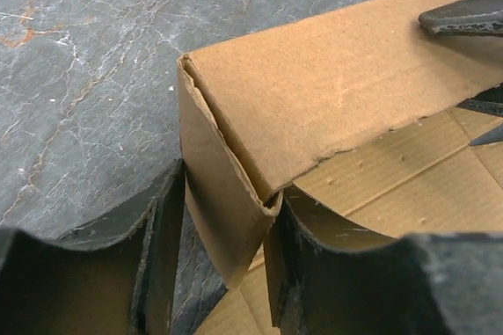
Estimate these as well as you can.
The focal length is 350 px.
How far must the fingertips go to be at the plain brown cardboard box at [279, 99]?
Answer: 6.4 cm.
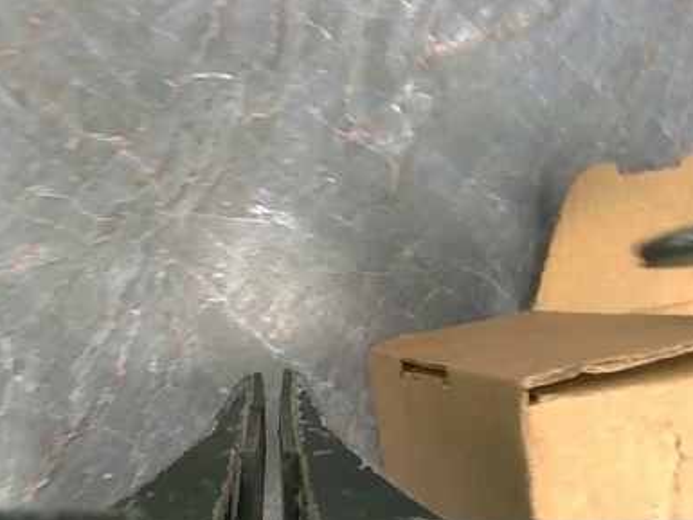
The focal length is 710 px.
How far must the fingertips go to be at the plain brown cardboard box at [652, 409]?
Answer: 7.3 cm.
